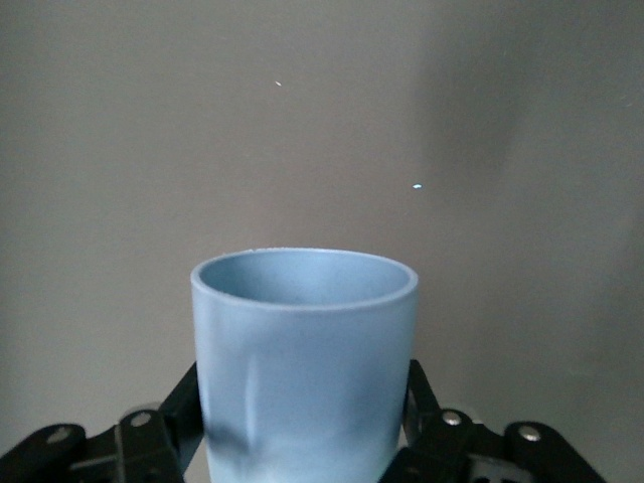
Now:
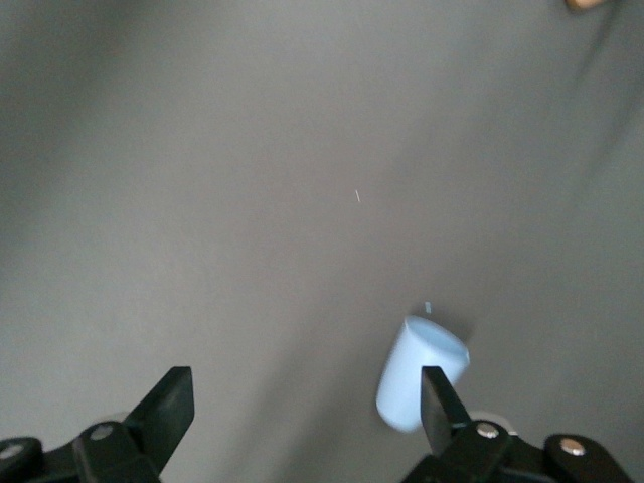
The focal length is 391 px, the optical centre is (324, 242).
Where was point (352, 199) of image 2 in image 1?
[274, 90]
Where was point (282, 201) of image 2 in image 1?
[200, 126]
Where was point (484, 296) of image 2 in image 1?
[485, 144]
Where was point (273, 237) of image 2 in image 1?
[209, 170]
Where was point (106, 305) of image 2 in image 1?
[93, 296]
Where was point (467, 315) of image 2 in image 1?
[471, 176]
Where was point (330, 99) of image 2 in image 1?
out of view
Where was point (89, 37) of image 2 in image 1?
out of view
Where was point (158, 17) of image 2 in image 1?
out of view
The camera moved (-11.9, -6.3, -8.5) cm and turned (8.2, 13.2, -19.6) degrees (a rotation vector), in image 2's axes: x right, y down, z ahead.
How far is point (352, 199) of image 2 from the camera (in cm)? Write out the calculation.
Match in image 1: (274, 90)
Lens distortion: small
With the camera's turn undone = (274, 90) rotated by (-8.2, -13.2, 19.6) degrees = (230, 123)
Parallax in x = 230 − 352 = -122 px
Pixels from centre = 230 − 324 = -94 px
Depth = (focal length × move right − pixels from centre × move ahead) / parallax = (391 × (-11.9) − (-94) × (-8.5)) / (-122) = (-4652.9 − 799) / (-122) = -5451.9 / (-122) = 44.7 cm
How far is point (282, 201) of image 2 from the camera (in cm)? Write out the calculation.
Match in image 1: (200, 126)
Lens distortion: small
With the camera's turn undone = (200, 126) rotated by (-8.2, -13.2, 19.6) degrees = (142, 124)
Parallax in x = 142 − 282 = -140 px
Pixels from centre = 142 − 324 = -182 px
Depth = (focal length × move right − pixels from centre × move ahead) / parallax = (391 × (-11.9) − (-182) × (-8.5)) / (-140) = (-4652.9 − 1547) / (-140) = -6199.9 / (-140) = 44.3 cm
